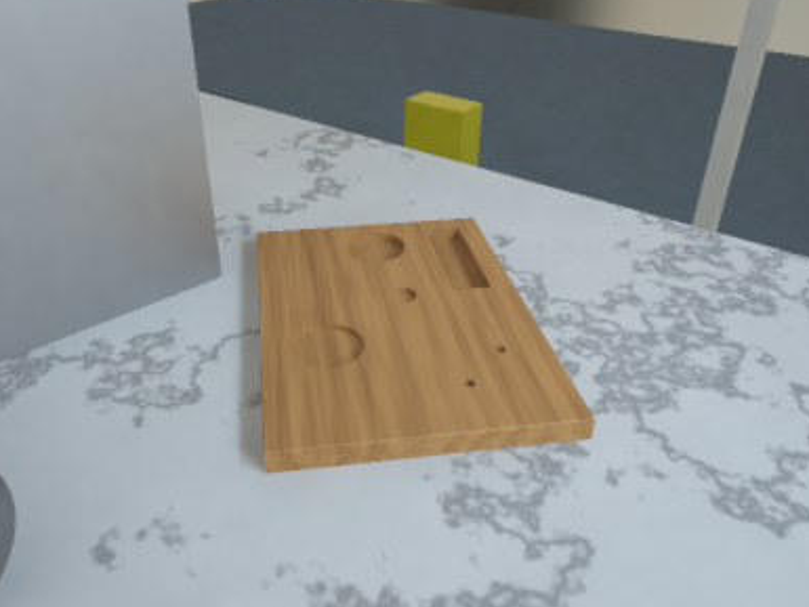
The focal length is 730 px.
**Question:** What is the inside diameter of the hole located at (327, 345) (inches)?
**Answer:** 1.4 inches

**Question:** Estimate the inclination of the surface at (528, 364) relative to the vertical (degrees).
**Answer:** 90°

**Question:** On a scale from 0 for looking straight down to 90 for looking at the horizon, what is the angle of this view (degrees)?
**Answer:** 57°

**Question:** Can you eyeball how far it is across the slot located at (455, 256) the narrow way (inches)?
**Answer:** 0.8 inches

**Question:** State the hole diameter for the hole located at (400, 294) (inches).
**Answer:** 0.7 inches

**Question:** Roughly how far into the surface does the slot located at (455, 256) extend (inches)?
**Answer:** 0.3 inches

